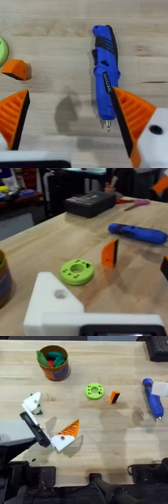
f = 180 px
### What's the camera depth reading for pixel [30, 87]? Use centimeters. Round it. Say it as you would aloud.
forty centimetres

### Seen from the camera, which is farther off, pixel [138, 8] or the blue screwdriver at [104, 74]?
pixel [138, 8]

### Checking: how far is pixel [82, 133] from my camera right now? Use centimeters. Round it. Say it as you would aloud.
thirty-nine centimetres

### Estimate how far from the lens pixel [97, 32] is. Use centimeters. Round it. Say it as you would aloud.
thirty-eight centimetres

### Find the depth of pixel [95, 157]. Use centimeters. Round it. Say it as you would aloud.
thirty-eight centimetres

